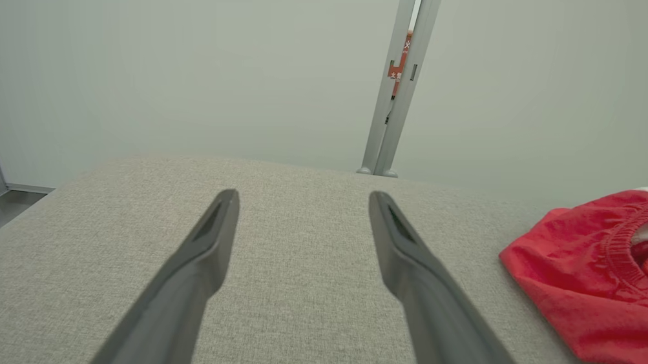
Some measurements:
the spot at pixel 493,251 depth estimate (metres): 0.343
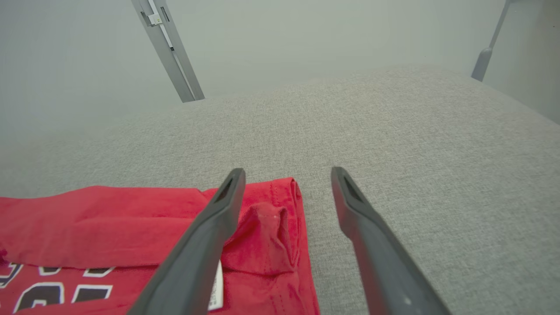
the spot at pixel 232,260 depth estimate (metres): 0.137
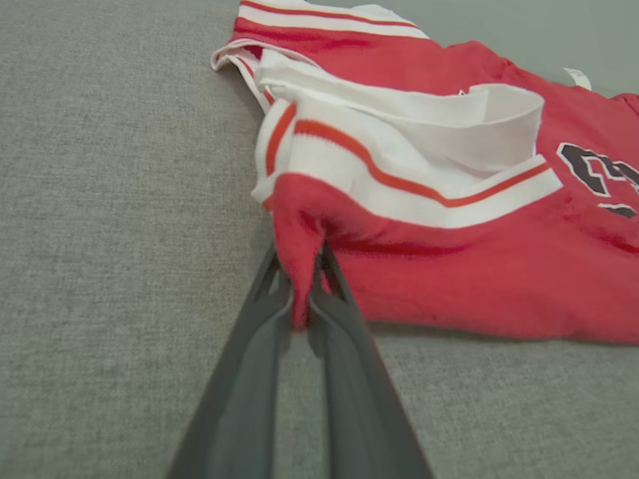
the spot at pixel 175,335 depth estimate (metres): 0.107
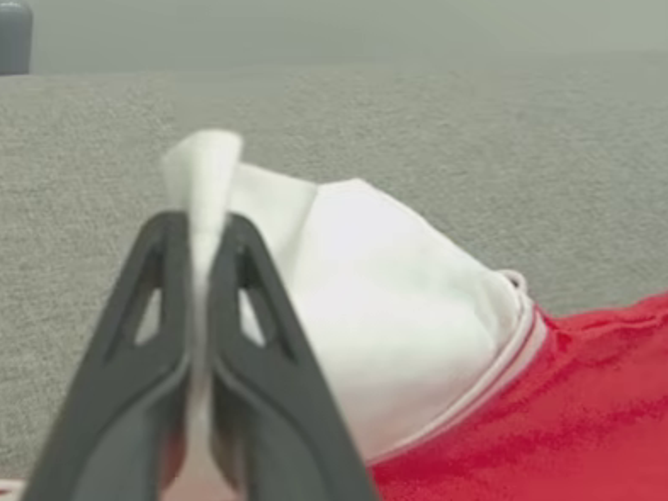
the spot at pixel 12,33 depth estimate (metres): 0.597
